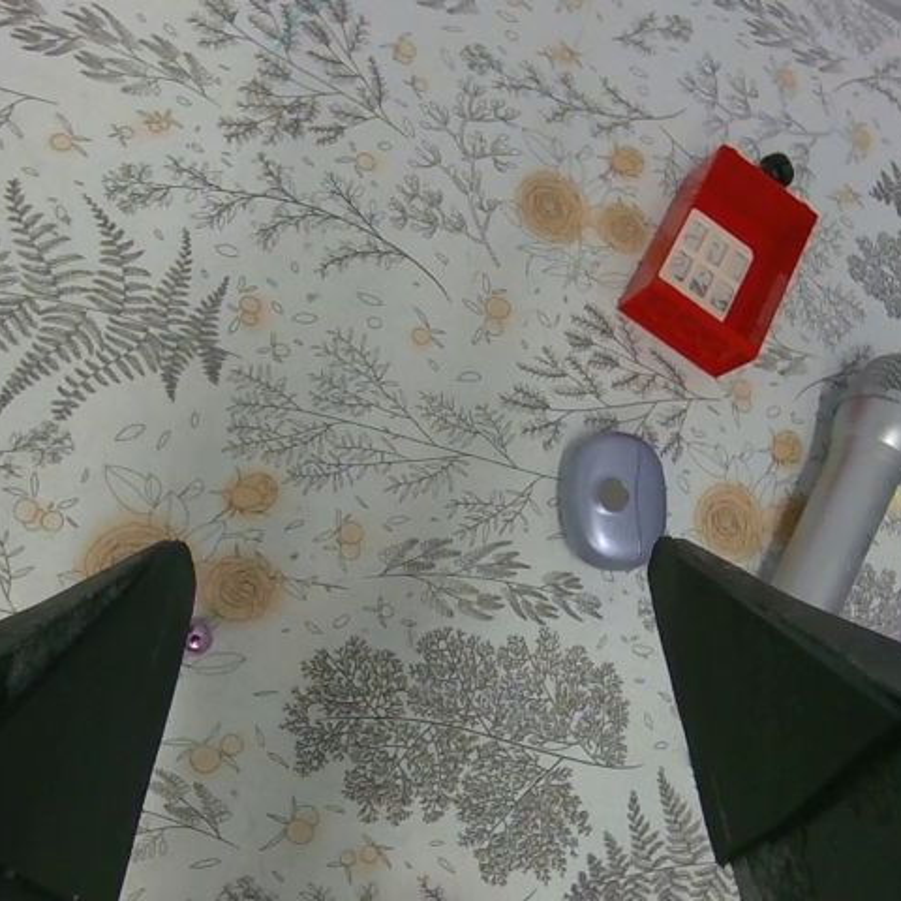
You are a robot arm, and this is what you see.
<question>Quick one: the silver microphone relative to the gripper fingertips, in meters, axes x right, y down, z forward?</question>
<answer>(0.227, -0.036, 0.248)</answer>
